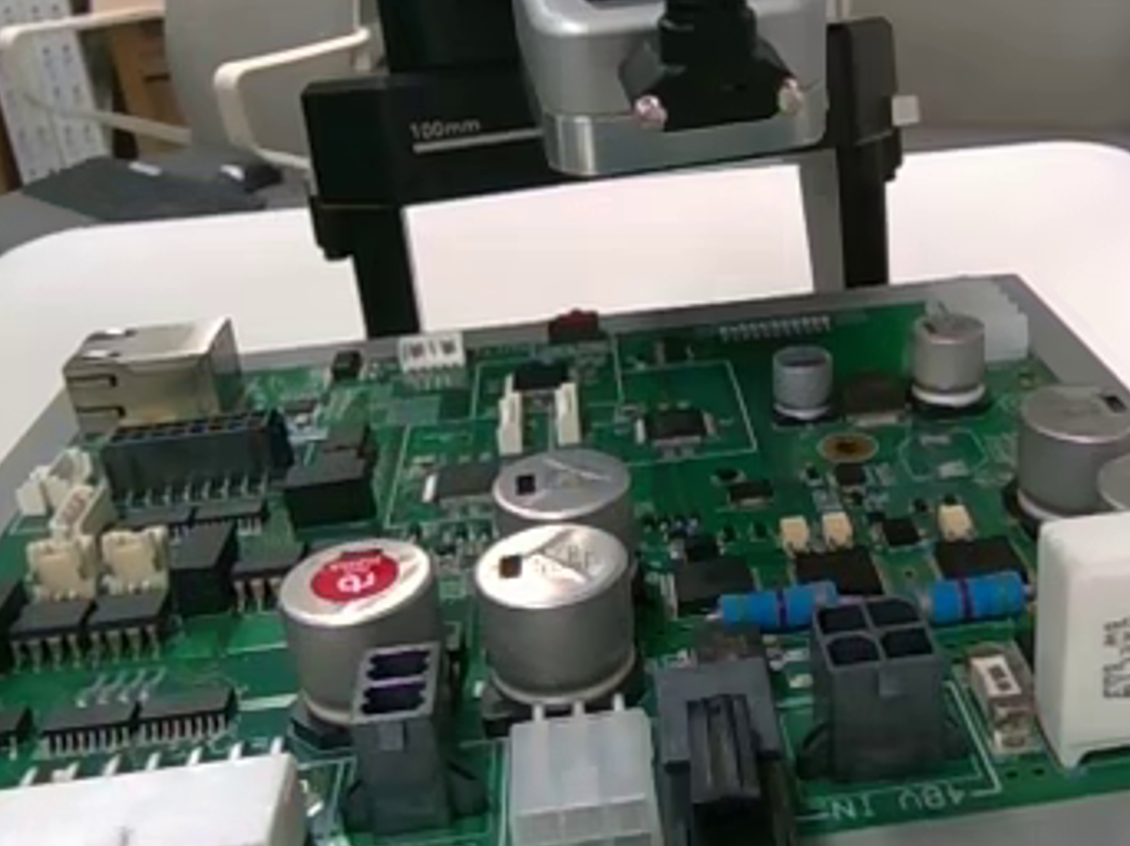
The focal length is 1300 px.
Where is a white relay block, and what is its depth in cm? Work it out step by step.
Position in the image: (1108, 622)
Edge pixels: (1115, 513), (1115, 751)
Size in the image = 751 − 513 = 238 px
Actual size ≈ 2.5 cm
Distance from the camera = focal length × actual size / size in the image = 1300 × 2.5 / 238 = 13.7 cm
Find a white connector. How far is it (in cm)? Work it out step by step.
Position in the image: (583, 817)
Edge pixels: (510, 802), (651, 788)
Size in the image = √((651 − 510)² + (802 − 788)²) = 142 px
Actual size ≈ 1.4 cm
Distance from the camera = focal length × actual size / size in the image = 1300 × 1.4 / 142 = 12.8 cm
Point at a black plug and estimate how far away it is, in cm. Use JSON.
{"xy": [721, 761], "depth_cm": 12.4}
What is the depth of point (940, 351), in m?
0.210
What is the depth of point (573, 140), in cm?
17.4
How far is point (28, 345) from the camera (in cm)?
64.9
